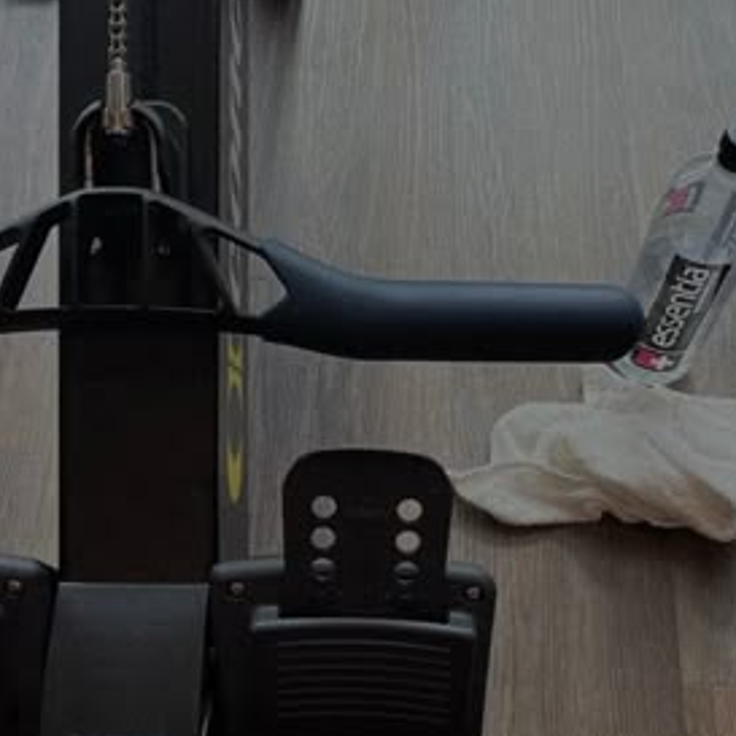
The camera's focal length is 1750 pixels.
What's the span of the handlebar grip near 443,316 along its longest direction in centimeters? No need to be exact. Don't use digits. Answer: nineteen centimetres
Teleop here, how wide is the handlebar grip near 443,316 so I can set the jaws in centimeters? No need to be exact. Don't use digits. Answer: four centimetres
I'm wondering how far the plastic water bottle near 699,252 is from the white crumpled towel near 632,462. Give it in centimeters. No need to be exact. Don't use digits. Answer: seventeen centimetres
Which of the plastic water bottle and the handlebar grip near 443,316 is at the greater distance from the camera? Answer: the plastic water bottle
